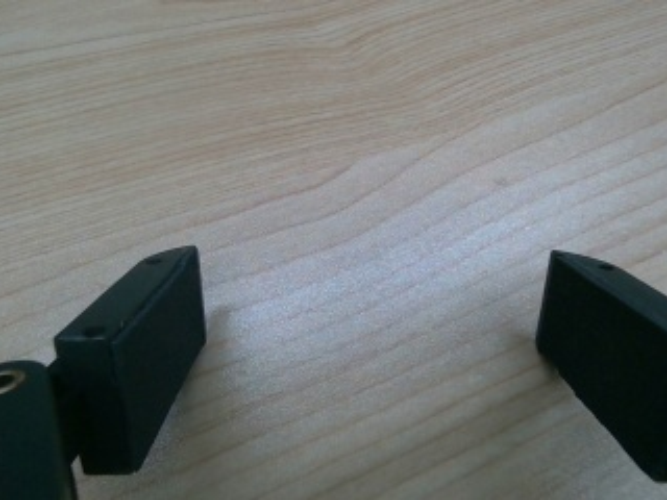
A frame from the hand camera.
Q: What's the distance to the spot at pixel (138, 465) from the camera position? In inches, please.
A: 2.7 in.
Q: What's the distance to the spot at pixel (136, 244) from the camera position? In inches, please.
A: 4.8 in.
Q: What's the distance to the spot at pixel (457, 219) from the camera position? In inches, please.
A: 5.0 in.
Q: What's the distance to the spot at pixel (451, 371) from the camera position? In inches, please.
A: 4.3 in.
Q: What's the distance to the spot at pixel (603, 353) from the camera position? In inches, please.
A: 3.0 in.
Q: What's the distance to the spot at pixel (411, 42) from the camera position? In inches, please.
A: 6.1 in.
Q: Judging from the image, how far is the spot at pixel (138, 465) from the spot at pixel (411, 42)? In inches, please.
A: 5.8 in.
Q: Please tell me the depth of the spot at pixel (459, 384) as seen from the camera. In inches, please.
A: 4.2 in.
